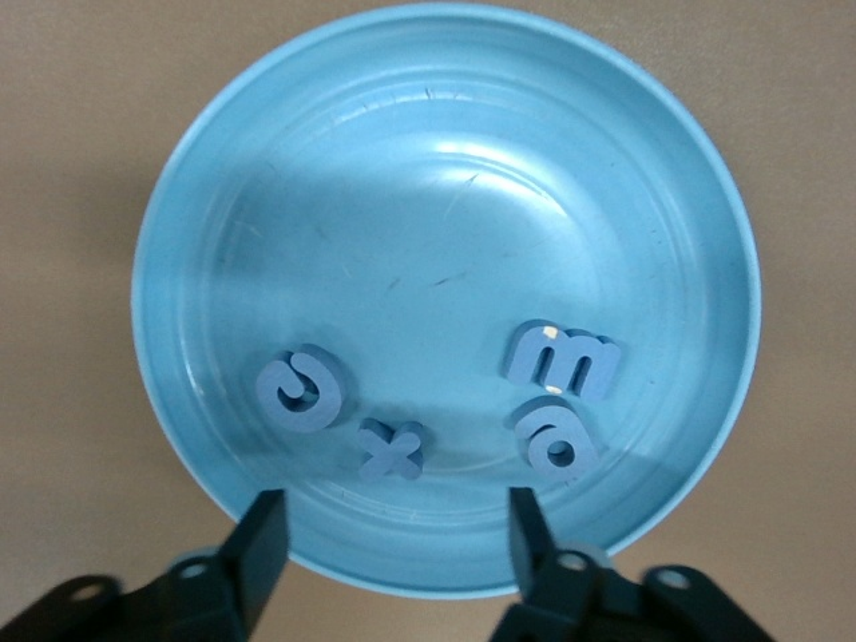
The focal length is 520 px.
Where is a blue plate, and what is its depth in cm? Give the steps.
Position in the image: (425, 179)
Opposite edges: (155, 408), (734, 188)
Apparent size = sqrt((734 - 155)**2 + (408 - 188)**2) = 619 px
Actual size ~ 19.2 cm
Depth = focal length * actual size / apparent size = 520 * 19.2 / 619 = 16.1 cm
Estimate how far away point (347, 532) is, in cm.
20.0
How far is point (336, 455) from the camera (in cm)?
19.8
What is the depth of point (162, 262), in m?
0.16
